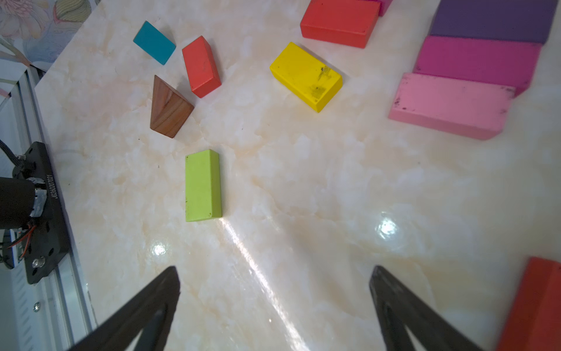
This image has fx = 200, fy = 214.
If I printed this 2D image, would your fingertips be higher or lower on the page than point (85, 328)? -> higher
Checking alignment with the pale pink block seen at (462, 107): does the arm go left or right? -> right
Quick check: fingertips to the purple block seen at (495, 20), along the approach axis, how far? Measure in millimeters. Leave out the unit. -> 94
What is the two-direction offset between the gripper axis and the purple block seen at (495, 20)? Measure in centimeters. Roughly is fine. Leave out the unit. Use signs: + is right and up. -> 14, 11
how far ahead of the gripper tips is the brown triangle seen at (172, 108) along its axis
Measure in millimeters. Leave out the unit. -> 145
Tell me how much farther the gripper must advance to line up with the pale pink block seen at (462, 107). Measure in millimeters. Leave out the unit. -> 67
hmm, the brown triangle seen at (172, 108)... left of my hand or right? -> left
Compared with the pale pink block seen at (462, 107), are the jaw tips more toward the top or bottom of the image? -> bottom
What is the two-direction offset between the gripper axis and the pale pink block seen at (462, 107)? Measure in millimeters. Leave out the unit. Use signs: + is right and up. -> 120, 64
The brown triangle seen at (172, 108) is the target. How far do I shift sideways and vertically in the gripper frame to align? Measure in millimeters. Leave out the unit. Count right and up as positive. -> -107, 48
